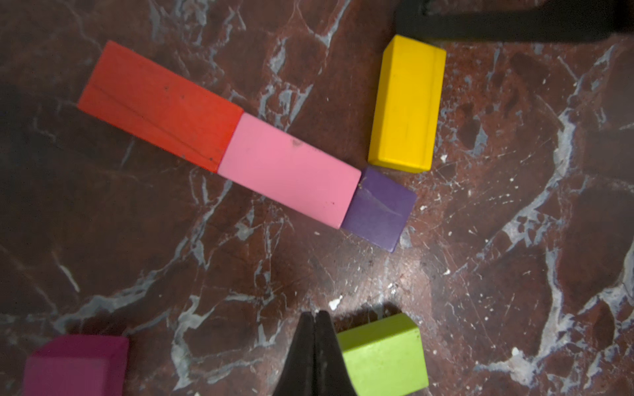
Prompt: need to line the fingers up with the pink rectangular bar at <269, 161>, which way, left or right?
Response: Left.

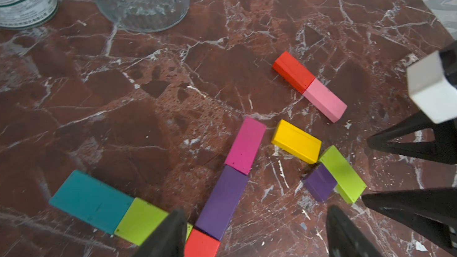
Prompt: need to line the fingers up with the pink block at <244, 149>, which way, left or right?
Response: Left.

